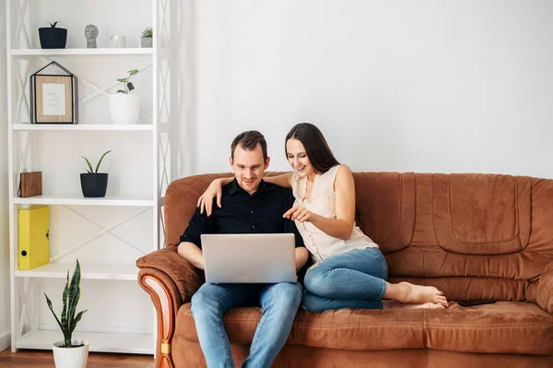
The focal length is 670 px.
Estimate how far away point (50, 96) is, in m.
3.682
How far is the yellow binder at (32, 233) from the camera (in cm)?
371.3
